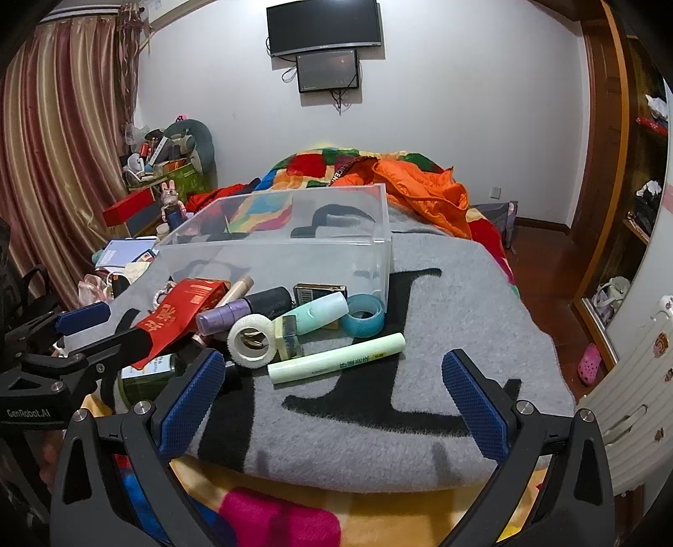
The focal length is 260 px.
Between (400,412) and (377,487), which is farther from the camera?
(400,412)

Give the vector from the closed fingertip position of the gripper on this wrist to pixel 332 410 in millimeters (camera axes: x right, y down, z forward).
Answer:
(-1, 52, 31)

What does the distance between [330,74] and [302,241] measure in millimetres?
1653

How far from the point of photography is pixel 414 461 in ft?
0.41

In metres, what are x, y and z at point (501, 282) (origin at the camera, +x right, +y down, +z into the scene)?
(0.208, 0.004, 0.270)

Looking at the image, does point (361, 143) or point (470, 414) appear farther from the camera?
point (361, 143)

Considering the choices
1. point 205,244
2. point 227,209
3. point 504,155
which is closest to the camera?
point 205,244

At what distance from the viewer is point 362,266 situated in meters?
0.23

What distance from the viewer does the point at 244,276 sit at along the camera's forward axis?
9.93 inches

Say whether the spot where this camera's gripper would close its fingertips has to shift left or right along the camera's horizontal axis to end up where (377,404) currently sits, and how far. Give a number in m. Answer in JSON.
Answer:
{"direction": "right", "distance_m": 0.031}

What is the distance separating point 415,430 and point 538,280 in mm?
1644

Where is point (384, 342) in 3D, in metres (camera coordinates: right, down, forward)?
(0.041, 0.049, 0.194)

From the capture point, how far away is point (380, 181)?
583mm

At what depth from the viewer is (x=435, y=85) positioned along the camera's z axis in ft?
4.15

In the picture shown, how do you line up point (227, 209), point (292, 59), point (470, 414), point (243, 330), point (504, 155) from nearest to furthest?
1. point (470, 414)
2. point (243, 330)
3. point (227, 209)
4. point (292, 59)
5. point (504, 155)

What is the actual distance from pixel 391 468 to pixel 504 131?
6.821 feet

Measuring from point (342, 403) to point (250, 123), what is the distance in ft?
6.50

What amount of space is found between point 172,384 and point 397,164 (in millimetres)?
647

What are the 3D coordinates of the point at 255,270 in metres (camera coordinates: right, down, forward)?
(-0.074, -0.008, 0.248)

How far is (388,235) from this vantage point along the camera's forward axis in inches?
8.26

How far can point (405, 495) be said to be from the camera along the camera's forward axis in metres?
0.12

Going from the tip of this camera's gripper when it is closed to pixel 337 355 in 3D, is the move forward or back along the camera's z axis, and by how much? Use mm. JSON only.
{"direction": "forward", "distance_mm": 57}

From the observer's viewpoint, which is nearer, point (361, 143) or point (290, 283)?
point (290, 283)

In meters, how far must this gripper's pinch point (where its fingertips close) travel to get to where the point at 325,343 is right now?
0.09

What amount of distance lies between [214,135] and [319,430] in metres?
2.14

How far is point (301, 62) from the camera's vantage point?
1.24m

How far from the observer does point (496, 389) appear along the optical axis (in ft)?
0.23
